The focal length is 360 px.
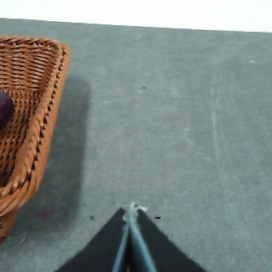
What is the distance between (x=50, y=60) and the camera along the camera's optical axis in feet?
1.365

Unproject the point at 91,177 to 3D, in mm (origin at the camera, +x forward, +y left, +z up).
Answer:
(331, 41, -38)

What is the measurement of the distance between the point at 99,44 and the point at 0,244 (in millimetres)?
434

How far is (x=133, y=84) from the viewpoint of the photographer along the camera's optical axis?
0.501m

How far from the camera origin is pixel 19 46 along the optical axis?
420 millimetres

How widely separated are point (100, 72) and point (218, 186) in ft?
0.887

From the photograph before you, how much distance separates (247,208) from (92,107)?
0.216 m

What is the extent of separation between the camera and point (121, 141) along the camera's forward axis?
384mm

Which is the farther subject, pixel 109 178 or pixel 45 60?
pixel 45 60

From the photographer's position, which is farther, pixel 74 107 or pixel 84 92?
pixel 84 92

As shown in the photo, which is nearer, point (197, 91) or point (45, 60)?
point (45, 60)

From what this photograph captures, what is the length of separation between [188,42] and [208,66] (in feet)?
0.386

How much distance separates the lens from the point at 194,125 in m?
0.423

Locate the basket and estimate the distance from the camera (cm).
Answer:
[42, 113], 29.4 cm

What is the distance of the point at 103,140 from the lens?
0.382 m

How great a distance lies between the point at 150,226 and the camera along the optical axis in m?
0.111

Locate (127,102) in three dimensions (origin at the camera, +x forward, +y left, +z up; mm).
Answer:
(459, 10, 43)

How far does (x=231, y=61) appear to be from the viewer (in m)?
0.609
